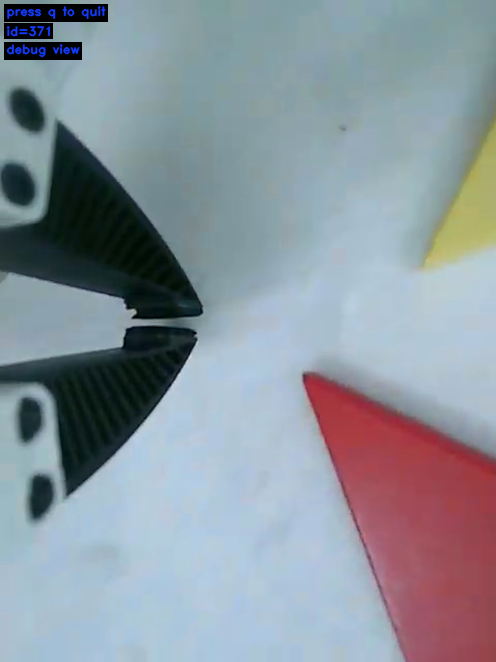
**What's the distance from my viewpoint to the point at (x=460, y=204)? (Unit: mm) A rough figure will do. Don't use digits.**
ninety-six millimetres

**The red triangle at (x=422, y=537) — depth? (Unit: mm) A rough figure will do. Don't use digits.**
ninety-six millimetres

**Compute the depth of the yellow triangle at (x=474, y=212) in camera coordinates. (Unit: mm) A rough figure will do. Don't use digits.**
ninety-four millimetres

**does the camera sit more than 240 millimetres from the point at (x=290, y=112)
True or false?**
false

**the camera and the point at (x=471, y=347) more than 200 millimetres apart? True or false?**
false

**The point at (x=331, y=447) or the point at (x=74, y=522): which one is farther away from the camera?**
the point at (x=74, y=522)

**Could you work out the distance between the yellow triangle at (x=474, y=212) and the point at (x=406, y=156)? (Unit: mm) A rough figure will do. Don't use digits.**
twenty-one millimetres

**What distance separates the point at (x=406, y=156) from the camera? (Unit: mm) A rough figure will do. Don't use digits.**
one hundred five millimetres

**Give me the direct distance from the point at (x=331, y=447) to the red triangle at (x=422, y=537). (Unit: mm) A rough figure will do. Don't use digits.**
twenty-five millimetres

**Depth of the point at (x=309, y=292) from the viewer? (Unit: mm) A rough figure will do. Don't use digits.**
one hundred thirteen millimetres

